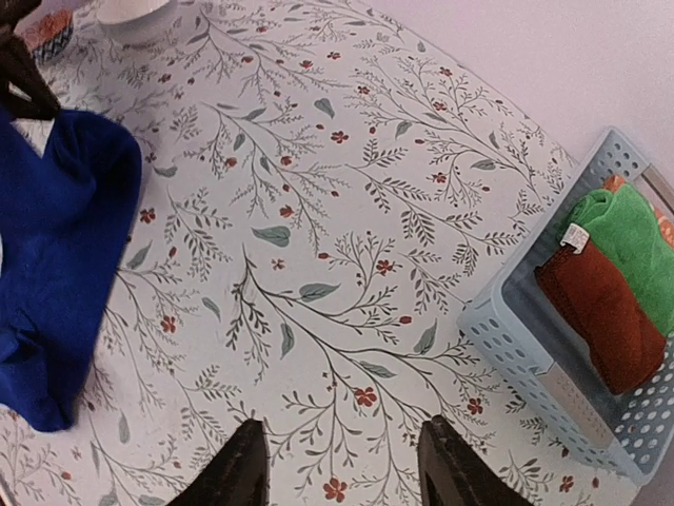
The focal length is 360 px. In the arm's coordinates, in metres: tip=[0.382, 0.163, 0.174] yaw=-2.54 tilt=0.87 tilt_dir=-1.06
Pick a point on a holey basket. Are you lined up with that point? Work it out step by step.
Holey basket: pixel (628, 432)
Going straight down, the gripper lands at: (319, 417)
Error right in the picture ≈ 0.262 m
Error up in the picture ≈ -0.053 m
Picture right, in the arm's axes = (cos(yaw), sin(yaw)) = (cos(-2.54), sin(-2.54)) = (-0.824, -0.566)
Picture up, in the arm's axes = (-sin(yaw), cos(yaw)) = (0.566, -0.824)
Move = error right × picture right + error up × picture up = 0.262 × (-0.824, -0.566) + (-0.053) × (0.566, -0.824) = (-0.246, -0.105) m
New position = tip + move = (0.382, 0.163) + (-0.246, -0.105) = (0.136, 0.058) m
Length of the move = √((-0.246)² + (-0.105)²) = 0.267 m
Lined up (within 0.02 m)? 0.267 ≥ 0.02, so no
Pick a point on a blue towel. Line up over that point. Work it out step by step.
Blue towel: pixel (68, 200)
Going straight down, the gripper lands at: (319, 417)
Error right in the picture ≈ -0.229 m
Error up in the picture ≈ 0.162 m
Picture right, in the arm's axes = (cos(yaw), sin(yaw)) = (cos(-2.54), sin(-2.54)) = (-0.824, -0.566)
Picture up, in the arm's axes = (-sin(yaw), cos(yaw)) = (0.566, -0.824)
Move = error right × picture right + error up × picture up = -0.229 × (-0.824, -0.566) + 0.162 × (0.566, -0.824) = (0.280, -0.004) m
New position = tip + move = (0.382, 0.163) + (0.280, -0.004) = (0.662, 0.159) m
Length of the move = √(0.280² + (-0.004)²) = 0.280 m
Already lined up (within 0.02 m)? 0.280 ≥ 0.02, so no
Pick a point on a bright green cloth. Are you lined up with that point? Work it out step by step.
Bright green cloth: pixel (621, 221)
Going straight down, the gripper lands at: (319, 417)
Error right in the picture ≈ 0.261 m
Error up in the picture ≈ 0.130 m
Picture right, in the arm's axes = (cos(yaw), sin(yaw)) = (cos(-2.54), sin(-2.54)) = (-0.824, -0.566)
Picture up, in the arm's axes = (-sin(yaw), cos(yaw)) = (0.566, -0.824)
Move = error right × picture right + error up × picture up = 0.261 × (-0.824, -0.566) + 0.130 × (0.566, -0.824) = (-0.141, -0.255) m
New position = tip + move = (0.382, 0.163) + (-0.141, -0.255) = (0.241, -0.092) m
Length of the move = √((-0.141)² + (-0.255)²) = 0.291 m
Lined up (within 0.02 m)? 0.291 ≥ 0.02, so no
